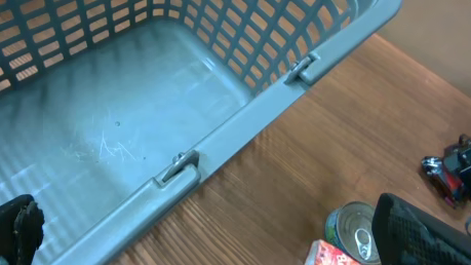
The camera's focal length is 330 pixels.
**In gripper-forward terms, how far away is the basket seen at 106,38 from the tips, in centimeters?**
about 39.3 cm

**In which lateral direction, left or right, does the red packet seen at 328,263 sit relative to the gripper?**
right

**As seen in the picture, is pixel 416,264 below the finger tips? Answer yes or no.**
yes

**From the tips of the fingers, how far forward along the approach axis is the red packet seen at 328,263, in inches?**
about 7.6 in

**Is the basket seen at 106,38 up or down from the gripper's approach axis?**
down

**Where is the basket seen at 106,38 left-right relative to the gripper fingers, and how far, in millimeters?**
left by 146 mm

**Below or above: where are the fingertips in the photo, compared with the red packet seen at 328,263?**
above

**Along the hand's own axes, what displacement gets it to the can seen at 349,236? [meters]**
right by 0.176 m, then down by 0.266 m, then forward by 0.221 m

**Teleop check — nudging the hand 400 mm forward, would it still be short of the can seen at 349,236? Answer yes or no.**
no

